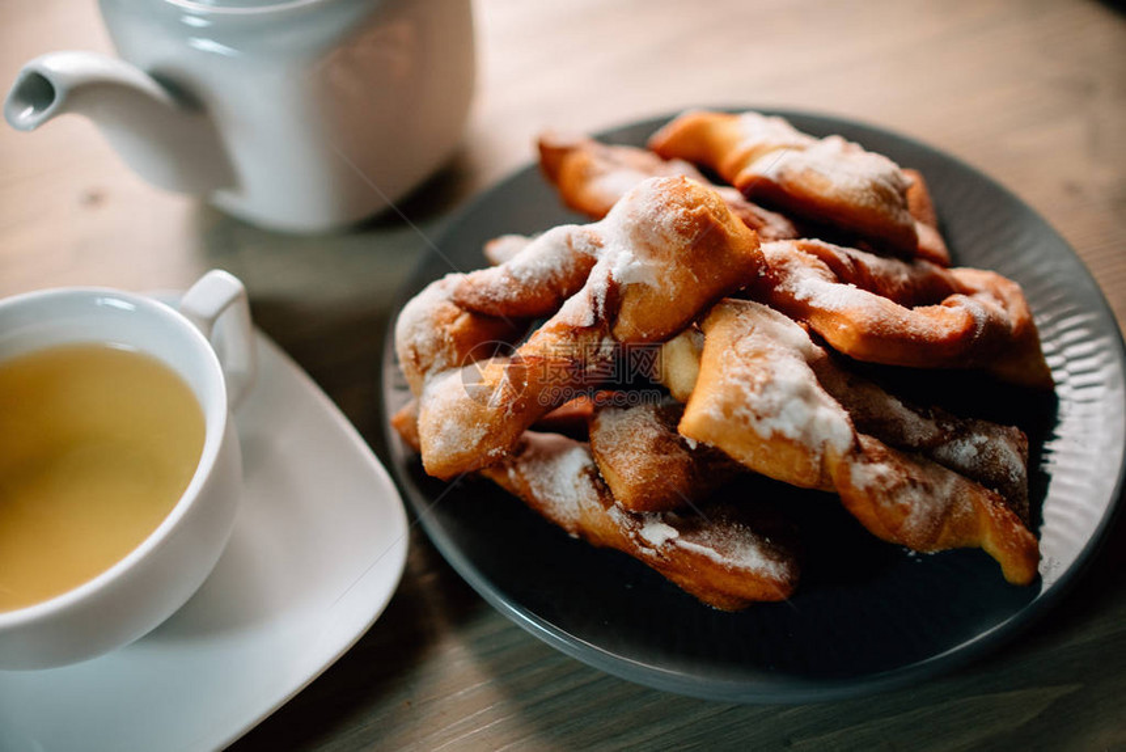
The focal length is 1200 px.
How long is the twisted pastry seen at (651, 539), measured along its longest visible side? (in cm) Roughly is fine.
I'd guess 11cm.

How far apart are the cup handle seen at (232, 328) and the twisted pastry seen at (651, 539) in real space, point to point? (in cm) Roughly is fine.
roughly 13cm

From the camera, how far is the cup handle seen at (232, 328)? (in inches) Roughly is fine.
Roughly 13in from the viewpoint.

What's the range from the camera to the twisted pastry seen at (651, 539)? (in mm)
That's 295mm.

